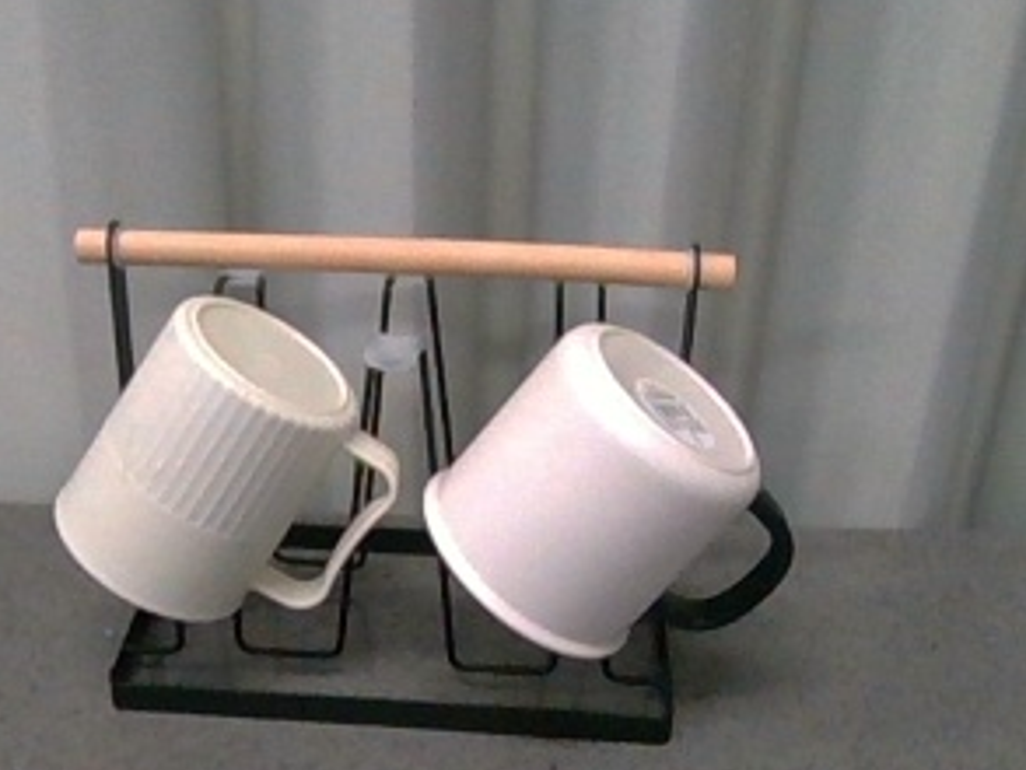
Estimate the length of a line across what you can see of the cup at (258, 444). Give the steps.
Real size ≈ 11.7 cm
Edges: (151, 612), (319, 350)
Size in the image = √((319 - 151)² + (612 - 350)²) = 311 px
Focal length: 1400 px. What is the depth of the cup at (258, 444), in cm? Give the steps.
Depth = focal length × real size / size in the image = 1400 × 11.7 / 311 = 52.7 cm
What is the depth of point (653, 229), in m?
0.635
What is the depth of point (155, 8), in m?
0.597
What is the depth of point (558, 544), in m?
0.478
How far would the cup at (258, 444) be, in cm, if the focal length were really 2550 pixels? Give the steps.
Depth = focal length × real size / size in the image = 2550 × 11.7 / 311 = 95.9 cm
